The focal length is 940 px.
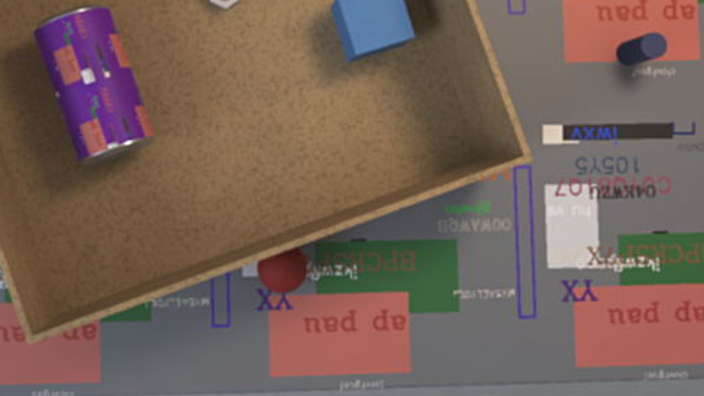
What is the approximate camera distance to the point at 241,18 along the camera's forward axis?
31.73 inches

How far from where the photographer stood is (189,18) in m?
0.800

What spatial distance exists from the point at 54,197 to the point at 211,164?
138 mm

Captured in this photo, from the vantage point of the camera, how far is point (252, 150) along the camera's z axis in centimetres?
81.0

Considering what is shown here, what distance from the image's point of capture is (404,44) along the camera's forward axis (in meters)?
0.818

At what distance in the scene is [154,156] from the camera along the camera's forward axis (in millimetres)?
798

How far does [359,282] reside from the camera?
828mm

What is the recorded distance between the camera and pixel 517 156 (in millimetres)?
737

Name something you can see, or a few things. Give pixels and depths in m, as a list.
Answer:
- can [94, 84]: 0.726 m

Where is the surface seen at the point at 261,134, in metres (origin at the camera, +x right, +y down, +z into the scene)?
(-0.078, -0.056, 0.810)

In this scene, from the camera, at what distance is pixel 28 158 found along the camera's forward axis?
2.569 feet

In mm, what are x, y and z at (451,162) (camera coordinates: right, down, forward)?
(87, -31, 834)
